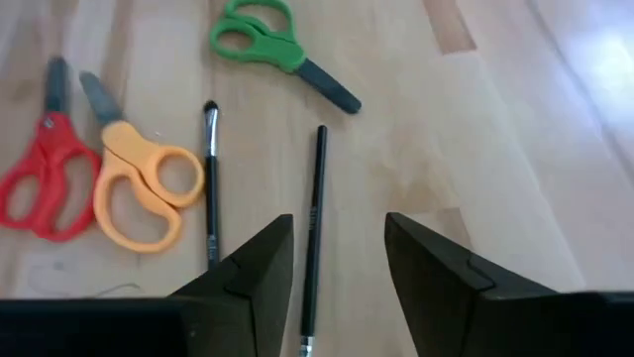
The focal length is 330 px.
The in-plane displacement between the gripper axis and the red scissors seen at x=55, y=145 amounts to 158 millimetres left and 9 millimetres up.
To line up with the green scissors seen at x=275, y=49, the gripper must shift left.
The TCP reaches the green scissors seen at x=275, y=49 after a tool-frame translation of 36 millimetres left, 60 millimetres up and 122 millimetres forward.
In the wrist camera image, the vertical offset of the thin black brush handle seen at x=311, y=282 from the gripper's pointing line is 41 millimetres down.
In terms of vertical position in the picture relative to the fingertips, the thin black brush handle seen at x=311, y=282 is further down.
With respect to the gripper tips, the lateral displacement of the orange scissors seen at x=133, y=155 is 109 millimetres left.
